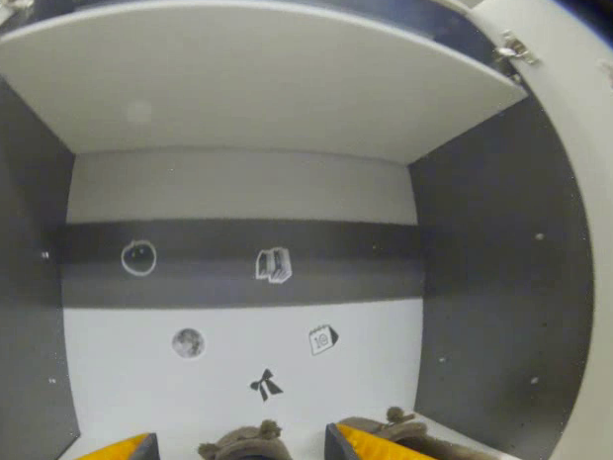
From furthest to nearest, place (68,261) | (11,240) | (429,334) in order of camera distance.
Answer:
(429,334)
(68,261)
(11,240)

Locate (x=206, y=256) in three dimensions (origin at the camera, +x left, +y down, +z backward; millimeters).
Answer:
(122, 36, -372)

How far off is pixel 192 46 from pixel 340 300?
0.382 meters

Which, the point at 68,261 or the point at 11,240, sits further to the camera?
the point at 68,261

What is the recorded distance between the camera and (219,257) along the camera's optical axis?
0.378 meters

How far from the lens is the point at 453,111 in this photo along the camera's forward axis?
1.075 feet

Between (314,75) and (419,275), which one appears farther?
(419,275)

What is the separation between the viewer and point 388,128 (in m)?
0.378

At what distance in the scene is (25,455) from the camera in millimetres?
133

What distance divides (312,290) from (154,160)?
0.937 ft

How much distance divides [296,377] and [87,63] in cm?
47.3

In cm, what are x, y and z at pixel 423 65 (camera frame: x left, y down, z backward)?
(-12.2, -17.8, -25.1)

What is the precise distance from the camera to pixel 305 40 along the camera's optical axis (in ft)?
0.722

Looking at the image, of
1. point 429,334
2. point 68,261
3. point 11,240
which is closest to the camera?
point 11,240

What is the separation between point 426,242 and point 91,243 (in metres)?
0.477

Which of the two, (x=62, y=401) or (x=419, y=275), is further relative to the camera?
(x=419, y=275)

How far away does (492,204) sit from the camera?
1.155ft

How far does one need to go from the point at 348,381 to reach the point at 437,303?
18.8 centimetres

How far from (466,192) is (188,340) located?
1.402 feet

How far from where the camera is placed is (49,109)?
22.5 cm

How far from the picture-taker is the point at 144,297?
0.335 meters

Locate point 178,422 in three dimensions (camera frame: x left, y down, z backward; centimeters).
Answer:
(15.5, 28.6, -31.7)

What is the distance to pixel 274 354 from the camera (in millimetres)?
383
